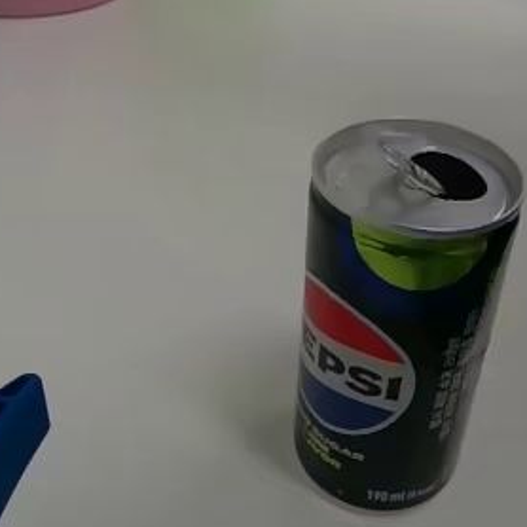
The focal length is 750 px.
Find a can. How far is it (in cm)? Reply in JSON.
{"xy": [406, 254], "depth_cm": 16.8}
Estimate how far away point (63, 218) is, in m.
0.326
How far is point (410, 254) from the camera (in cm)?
16.8
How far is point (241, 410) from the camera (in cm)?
24.5
